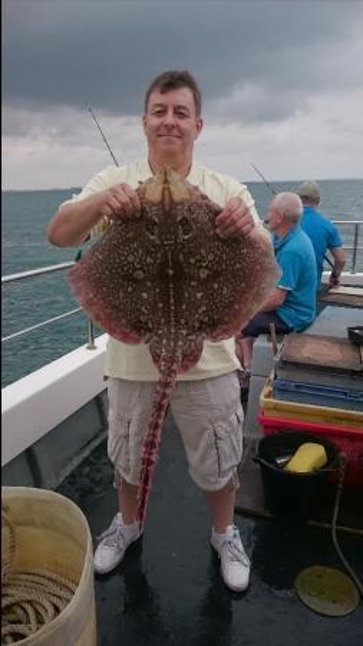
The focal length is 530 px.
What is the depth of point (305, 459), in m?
3.018
